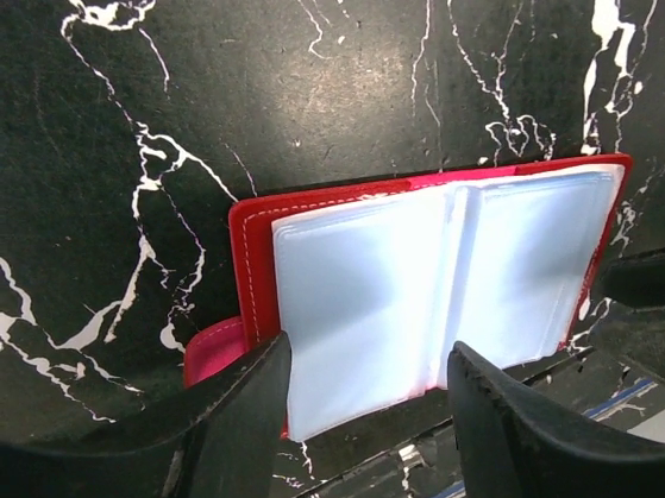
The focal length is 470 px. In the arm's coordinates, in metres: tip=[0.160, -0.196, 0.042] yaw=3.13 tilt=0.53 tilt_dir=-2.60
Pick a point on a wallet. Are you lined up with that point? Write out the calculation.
Wallet: pixel (376, 273)
Spot straight below the gripper: (346, 319)
Error right in the image ~ 0.012 m
Error up in the image ~ 0.015 m
Image right, in the arm's axes = (cos(yaw), sin(yaw)) = (cos(3.13), sin(3.13)) = (-1.000, 0.012)
Image up, in the arm's axes = (-sin(yaw), cos(yaw)) = (-0.012, -1.000)
Move = error right * image right + error up * image up = 0.012 * (-1.000, 0.012) + 0.015 * (-0.012, -1.000) = (-0.012, -0.015) m
Target = tip + move = (0.160, -0.196) + (-0.012, -0.015) = (0.148, -0.211) m
Distance to move = sqrt((-0.012)**2 + (-0.015)**2) = 0.019 m
Lined up (within 0.02 m)? 0.019 < 0.02, so yes
